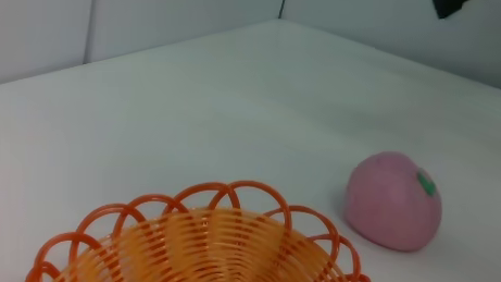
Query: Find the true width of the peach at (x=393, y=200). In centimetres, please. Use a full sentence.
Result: The peach at (x=393, y=200) is roughly 6.2 centimetres across.
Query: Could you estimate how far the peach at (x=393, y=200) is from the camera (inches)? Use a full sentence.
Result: Along the camera's viewing axis, the peach at (x=393, y=200) is 16.2 inches out.
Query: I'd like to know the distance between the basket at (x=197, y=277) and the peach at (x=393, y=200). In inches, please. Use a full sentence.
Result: The basket at (x=197, y=277) and the peach at (x=393, y=200) are 5.6 inches apart.
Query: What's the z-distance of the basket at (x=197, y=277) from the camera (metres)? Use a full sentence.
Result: The camera is separated from the basket at (x=197, y=277) by 0.338 metres.
